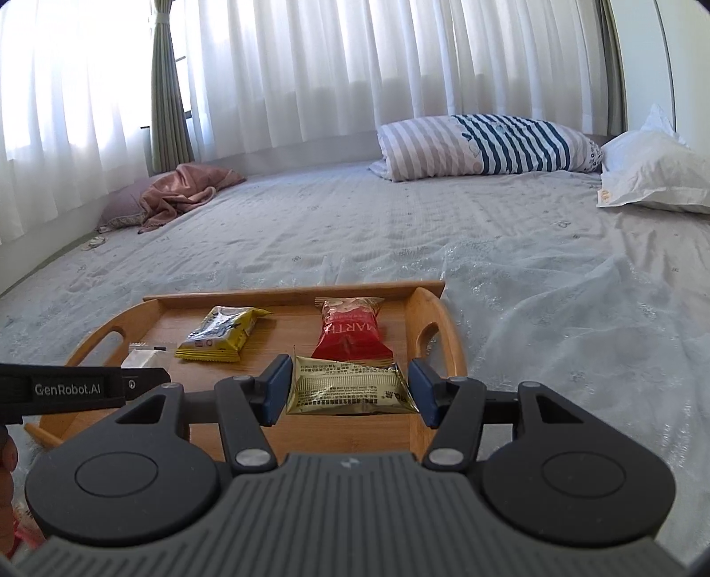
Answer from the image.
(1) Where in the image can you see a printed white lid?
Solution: Not found.
(2) How distant is the surface at (378, 25) from the surface at (486, 128)? Spell it out.
Solution: Seventy-two centimetres.
(3) Give the pixel coordinates of a shiny gold foil packet.
Solution: (349, 387)
